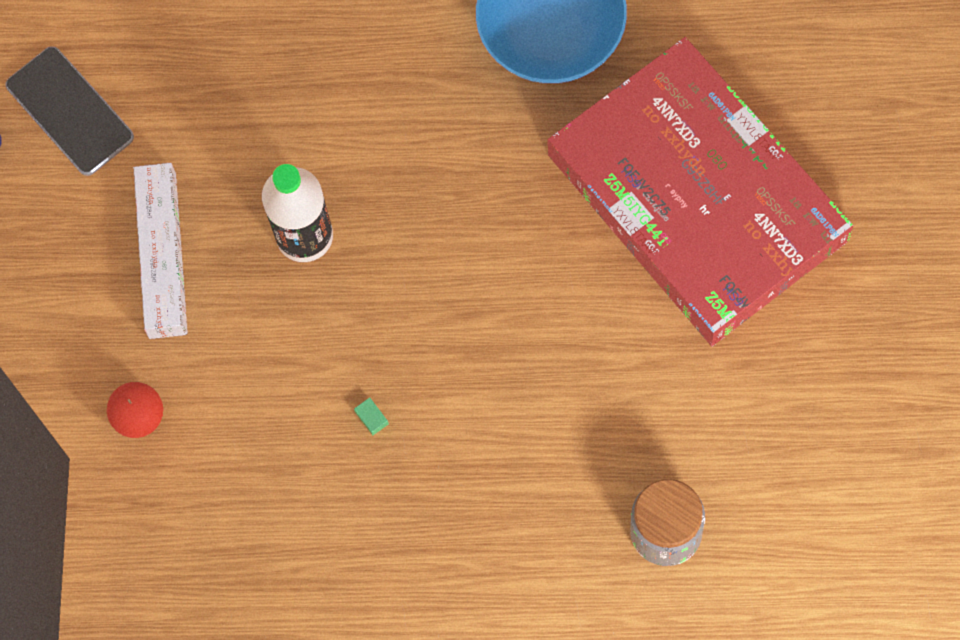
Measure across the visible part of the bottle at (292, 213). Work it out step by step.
Actual size ≈ 6.6 cm
Endpoints: (269, 221), (325, 204)
Size in pixels = √((325 - 269)² + (221 - 204)²) = 59 px
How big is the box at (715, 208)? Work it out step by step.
Actual size ≈ 30.4 cm
Endpoints: (614, 89), (785, 289)
Size in pixels = √((785 - 614)² + (289 - 89)²) = 263 px
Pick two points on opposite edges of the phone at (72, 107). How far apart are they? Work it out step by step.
Actual size ≈ 7.7 cm
Endpoints: (45, 132), (94, 89)
Size in pixels = √((94 - 45)² + (132 - 89)²) = 65 px
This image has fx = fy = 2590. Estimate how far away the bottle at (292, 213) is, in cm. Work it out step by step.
Distance from the camera = focal length · actual size / size in pixels = 2590 · 6.6 / 59 = 289.7 cm
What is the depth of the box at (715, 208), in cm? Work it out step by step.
Distance from the camera = focal length · actual size / size in pixels = 2590 · 30.4 / 263 = 299.4 cm
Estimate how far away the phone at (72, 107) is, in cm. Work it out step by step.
Distance from the camera = focal length · actual size / size in pixels = 2590 · 7.7 / 65 = 306.8 cm
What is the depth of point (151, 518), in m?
2.902
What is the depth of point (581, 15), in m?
3.061
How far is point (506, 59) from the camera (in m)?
3.024
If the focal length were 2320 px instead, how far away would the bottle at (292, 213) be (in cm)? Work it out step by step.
Distance from the camera = focal length · actual size / size in pixels = 2320 · 6.6 / 59 = 259.5 cm
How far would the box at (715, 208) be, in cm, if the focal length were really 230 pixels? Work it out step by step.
Distance from the camera = focal length · actual size / size in pixels = 230 · 30.4 / 263 = 26.6 cm
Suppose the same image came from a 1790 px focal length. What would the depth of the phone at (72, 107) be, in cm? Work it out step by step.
Distance from the camera = focal length · actual size / size in pixels = 1790 · 7.7 / 65 = 212.0 cm
